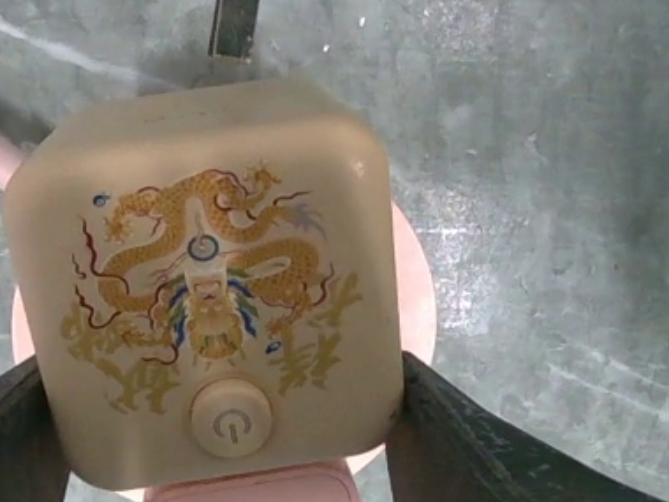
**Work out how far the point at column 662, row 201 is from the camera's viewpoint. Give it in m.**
about 0.220m

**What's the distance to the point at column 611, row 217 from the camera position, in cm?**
about 21.8cm

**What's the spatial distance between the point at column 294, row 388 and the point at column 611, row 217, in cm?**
about 13.5cm

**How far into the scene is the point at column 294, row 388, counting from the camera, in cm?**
about 11.6cm

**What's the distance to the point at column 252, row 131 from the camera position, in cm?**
about 10.7cm

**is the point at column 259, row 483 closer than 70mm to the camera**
no

